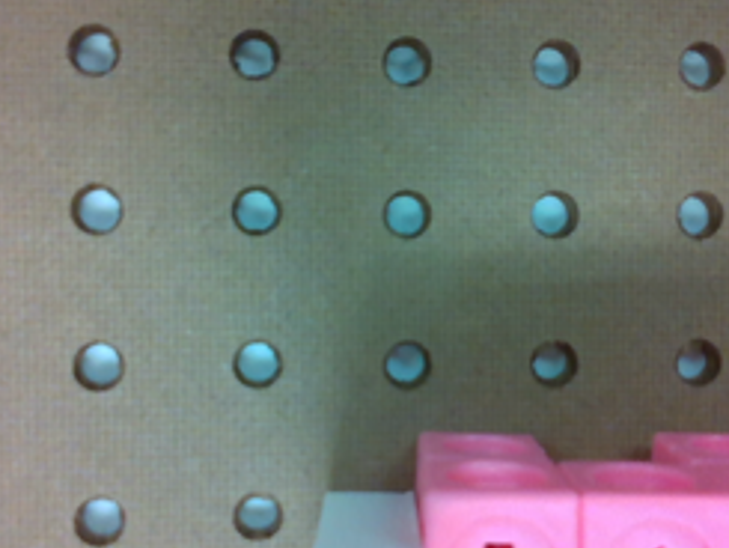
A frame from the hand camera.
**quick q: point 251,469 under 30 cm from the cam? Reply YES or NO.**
YES.

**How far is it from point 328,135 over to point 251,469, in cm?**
Roughly 5.6 cm.

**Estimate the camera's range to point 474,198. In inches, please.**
Roughly 6.0 in.

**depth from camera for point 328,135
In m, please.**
Roughly 0.151 m.

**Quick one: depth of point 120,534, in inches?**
Roughly 5.8 in.

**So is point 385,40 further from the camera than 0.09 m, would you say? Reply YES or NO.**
YES.

